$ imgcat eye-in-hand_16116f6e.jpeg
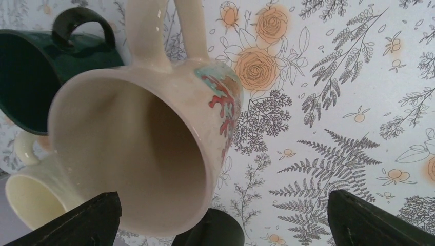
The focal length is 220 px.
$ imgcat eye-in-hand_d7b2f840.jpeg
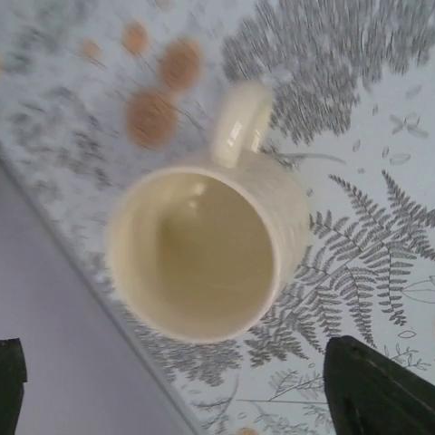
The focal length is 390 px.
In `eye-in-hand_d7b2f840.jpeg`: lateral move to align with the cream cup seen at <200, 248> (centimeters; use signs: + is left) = -2
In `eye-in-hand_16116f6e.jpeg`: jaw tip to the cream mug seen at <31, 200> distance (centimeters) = 29
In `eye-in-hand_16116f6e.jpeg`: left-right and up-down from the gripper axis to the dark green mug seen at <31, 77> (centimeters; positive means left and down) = (19, -2)
